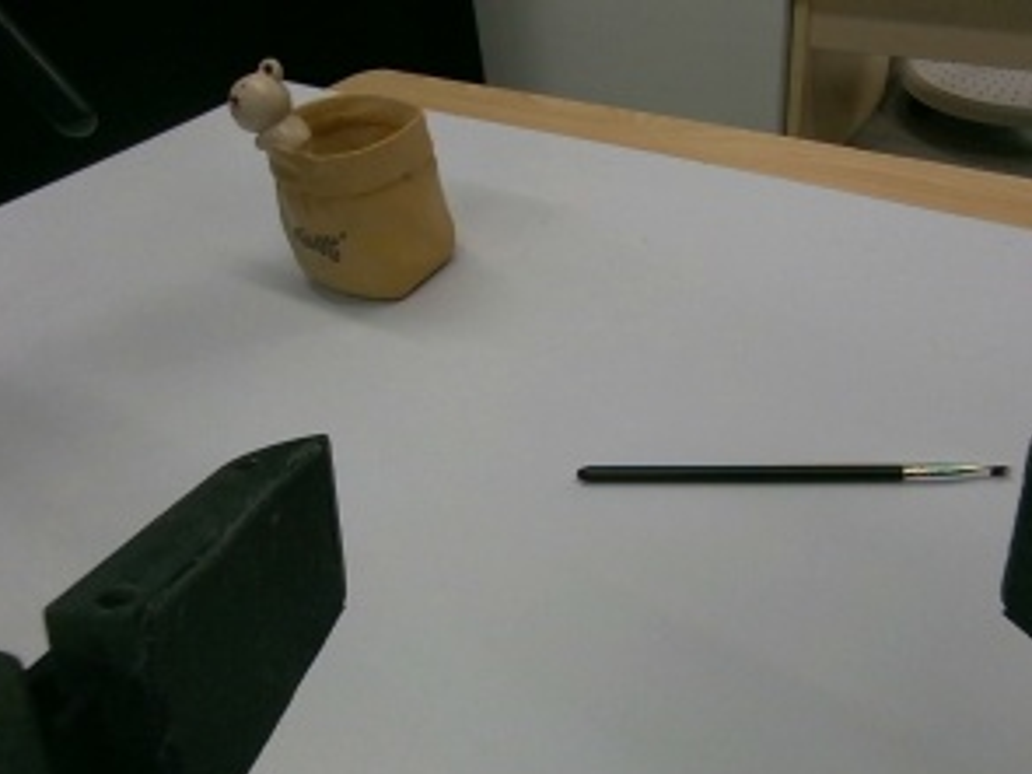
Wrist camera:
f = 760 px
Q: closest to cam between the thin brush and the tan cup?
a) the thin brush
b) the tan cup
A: a) the thin brush
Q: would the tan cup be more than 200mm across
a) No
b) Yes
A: a) No
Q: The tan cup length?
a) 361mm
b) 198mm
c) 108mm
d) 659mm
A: c) 108mm
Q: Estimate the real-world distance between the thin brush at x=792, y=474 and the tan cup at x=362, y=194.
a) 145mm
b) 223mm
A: b) 223mm
